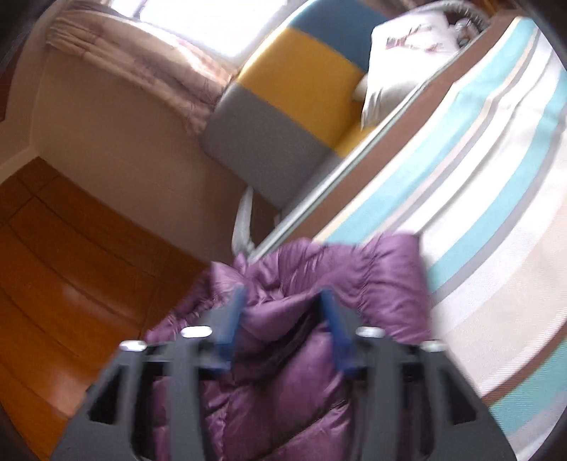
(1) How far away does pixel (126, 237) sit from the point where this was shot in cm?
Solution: Approximately 136.0 centimeters
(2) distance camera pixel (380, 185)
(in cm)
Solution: Approximately 19.8 centimeters
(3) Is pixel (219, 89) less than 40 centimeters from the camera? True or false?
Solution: False
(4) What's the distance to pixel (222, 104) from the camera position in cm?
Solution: Approximately 86.3 centimeters
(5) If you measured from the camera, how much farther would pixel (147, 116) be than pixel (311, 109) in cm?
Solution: Approximately 19.4 centimeters
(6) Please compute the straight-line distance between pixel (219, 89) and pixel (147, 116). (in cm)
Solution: Approximately 52.0 centimeters
